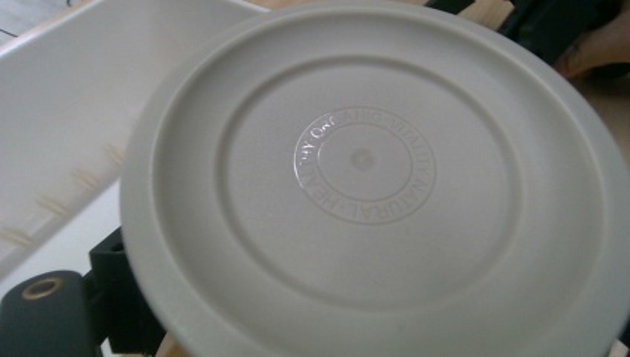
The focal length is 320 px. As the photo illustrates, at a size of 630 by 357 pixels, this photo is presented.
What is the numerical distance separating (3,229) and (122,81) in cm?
11.2

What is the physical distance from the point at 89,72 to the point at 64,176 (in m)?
0.068

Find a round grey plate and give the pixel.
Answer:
[372,185]

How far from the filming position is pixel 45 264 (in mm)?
196

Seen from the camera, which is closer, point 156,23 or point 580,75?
point 156,23

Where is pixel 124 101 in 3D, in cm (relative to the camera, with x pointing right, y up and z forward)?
(-12.8, 5.2, 21.5)

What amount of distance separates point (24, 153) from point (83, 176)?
0.113 ft

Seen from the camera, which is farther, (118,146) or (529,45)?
(118,146)

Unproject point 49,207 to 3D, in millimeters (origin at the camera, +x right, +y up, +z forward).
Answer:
(-169, -18, 204)

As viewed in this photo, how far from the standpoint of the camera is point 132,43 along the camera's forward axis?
0.672 ft

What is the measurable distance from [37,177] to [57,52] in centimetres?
7.5

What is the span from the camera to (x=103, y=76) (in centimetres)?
19.9

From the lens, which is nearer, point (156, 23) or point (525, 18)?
point (525, 18)

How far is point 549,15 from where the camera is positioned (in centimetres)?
17.4

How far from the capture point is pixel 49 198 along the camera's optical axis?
0.664 feet

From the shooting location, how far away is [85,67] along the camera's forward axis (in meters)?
0.189

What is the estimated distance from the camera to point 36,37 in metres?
0.167

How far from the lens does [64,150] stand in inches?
7.83
